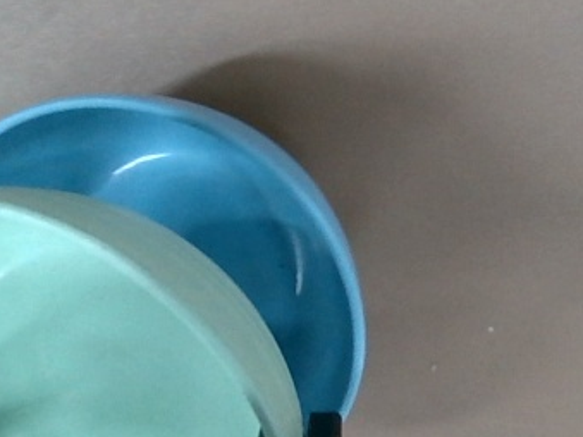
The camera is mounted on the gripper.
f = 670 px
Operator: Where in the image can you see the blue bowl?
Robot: (245, 222)
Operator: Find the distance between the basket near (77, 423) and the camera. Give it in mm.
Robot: not in frame
